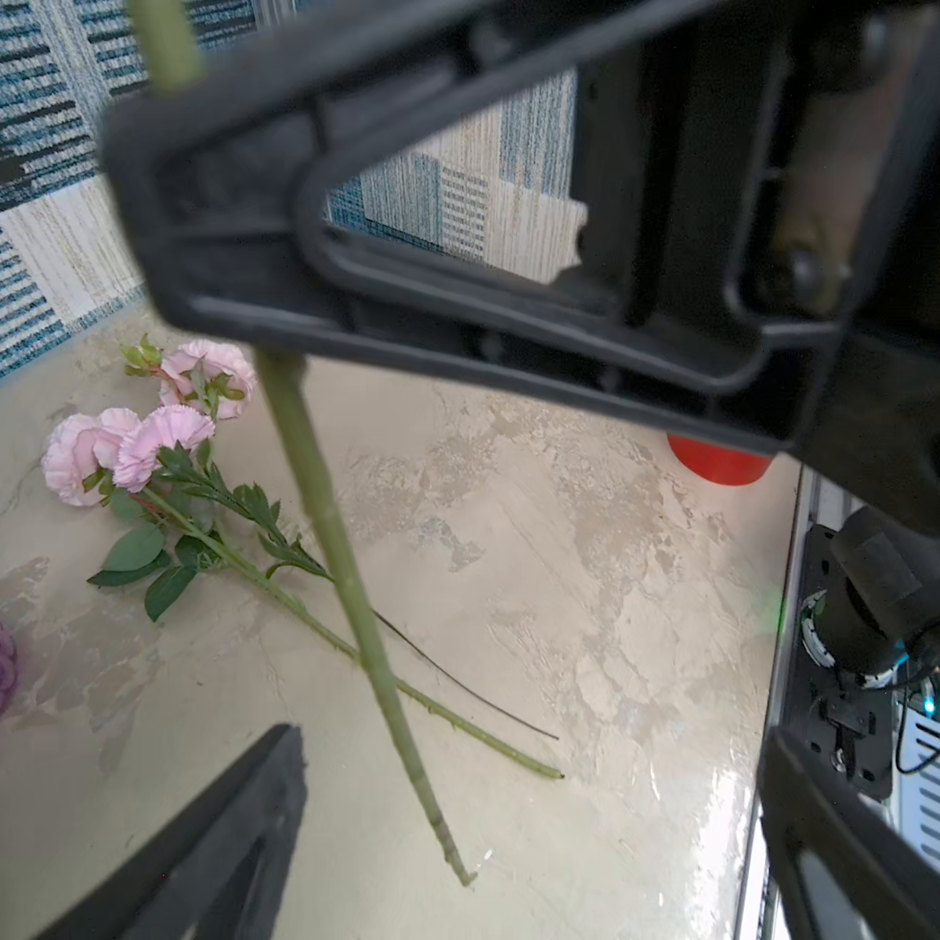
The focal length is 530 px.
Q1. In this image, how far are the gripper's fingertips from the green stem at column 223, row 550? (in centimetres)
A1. 38.3 centimetres

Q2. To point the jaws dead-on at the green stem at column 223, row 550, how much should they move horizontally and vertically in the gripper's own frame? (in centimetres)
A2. left 23.5 centimetres / down 15.1 centimetres

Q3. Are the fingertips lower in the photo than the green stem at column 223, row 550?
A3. yes

